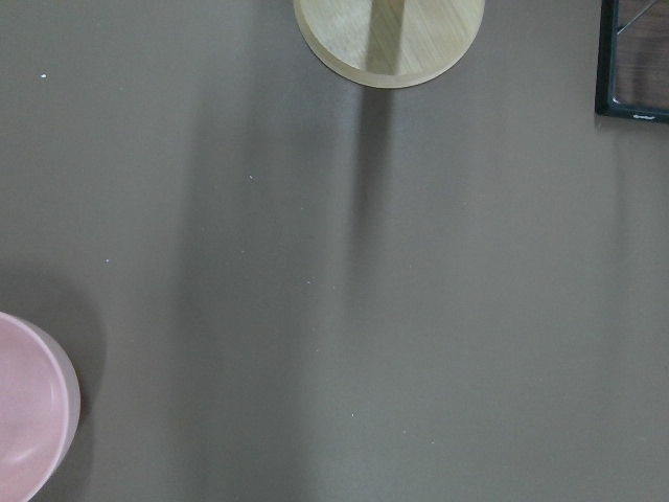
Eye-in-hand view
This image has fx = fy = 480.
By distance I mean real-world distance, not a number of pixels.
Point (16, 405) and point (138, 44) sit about 28.8 centimetres from each other.
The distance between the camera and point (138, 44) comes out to 38.3 centimetres.
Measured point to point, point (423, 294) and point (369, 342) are 5.5 centimetres apart.
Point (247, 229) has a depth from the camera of 37.0 centimetres.
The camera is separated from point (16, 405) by 34.9 centimetres.
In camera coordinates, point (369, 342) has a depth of 36.4 centimetres.
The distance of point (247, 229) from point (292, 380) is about 11.9 centimetres.
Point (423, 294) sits 36.8 centimetres from the camera.
